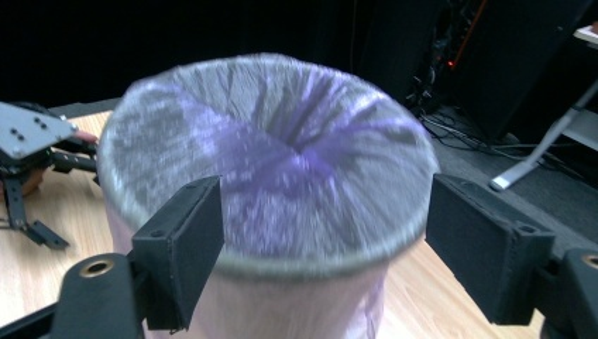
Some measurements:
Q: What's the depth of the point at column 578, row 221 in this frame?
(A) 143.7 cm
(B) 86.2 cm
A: A
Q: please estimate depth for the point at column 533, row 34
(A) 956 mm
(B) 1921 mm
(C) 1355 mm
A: C
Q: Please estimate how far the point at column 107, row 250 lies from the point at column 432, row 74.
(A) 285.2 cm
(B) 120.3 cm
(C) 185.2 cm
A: C
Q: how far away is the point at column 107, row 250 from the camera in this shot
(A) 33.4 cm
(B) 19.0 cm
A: A
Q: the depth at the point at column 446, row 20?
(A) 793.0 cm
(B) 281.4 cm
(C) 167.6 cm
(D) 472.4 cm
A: C
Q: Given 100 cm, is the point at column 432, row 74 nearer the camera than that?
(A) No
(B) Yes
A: A
